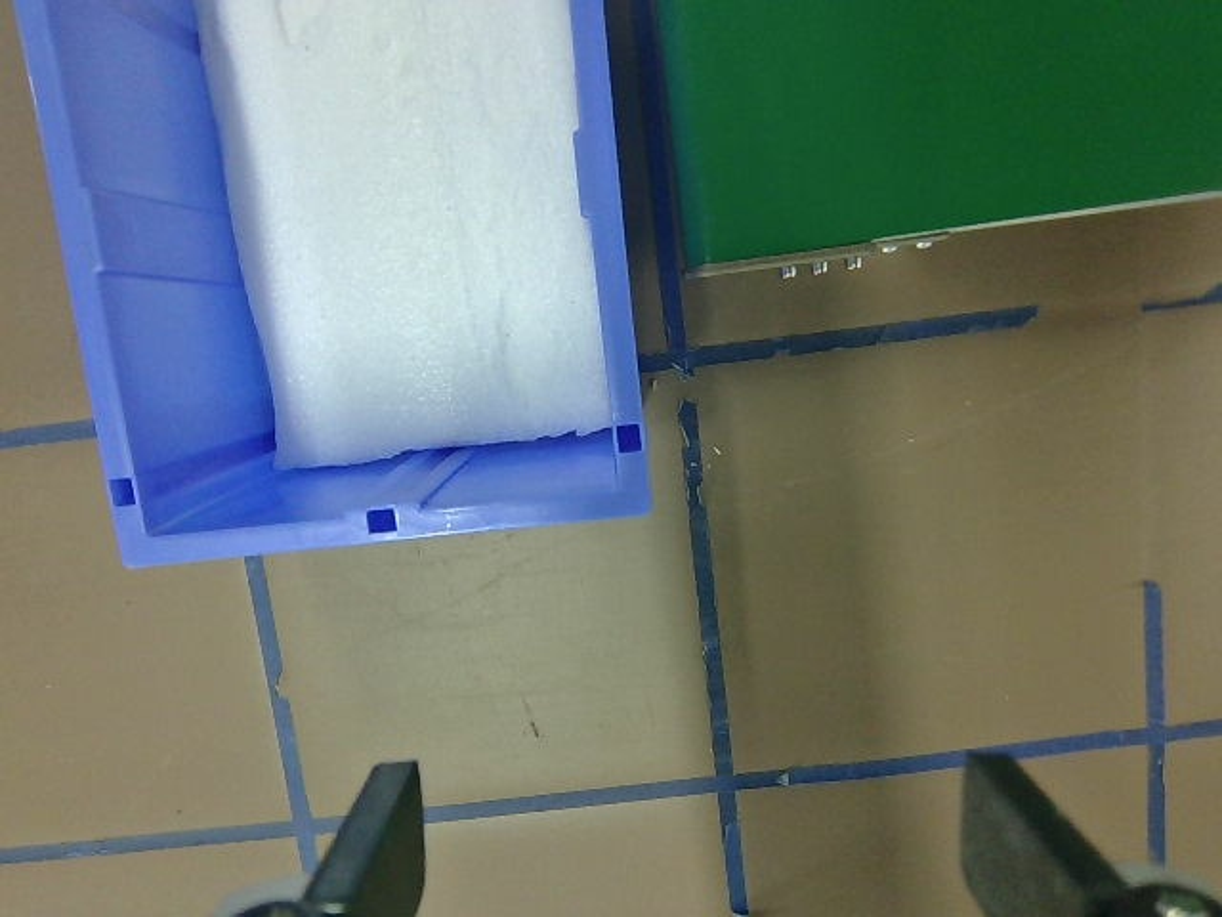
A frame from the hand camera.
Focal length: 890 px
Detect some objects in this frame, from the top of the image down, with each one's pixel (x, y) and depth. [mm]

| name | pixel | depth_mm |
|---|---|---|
| green box | [800, 128] | 366 |
| white foam sheet | [415, 243] | 400 |
| blue plastic bin | [180, 390] | 357 |

